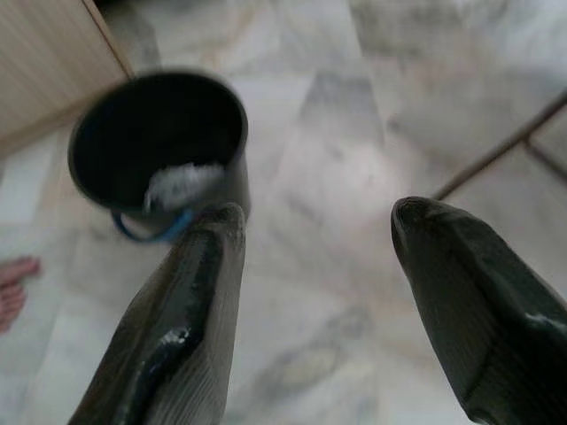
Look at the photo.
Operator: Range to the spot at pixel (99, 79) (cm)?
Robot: 87.4 centimeters.
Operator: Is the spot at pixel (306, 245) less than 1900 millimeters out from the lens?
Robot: Yes.
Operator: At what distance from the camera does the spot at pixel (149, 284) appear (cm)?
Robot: 6.2 centimeters.
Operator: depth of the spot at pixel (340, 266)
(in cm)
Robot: 77.2 centimeters.
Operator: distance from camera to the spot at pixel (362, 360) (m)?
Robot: 0.691 meters.
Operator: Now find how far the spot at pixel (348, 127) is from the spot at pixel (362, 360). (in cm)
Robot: 54.7 centimeters.
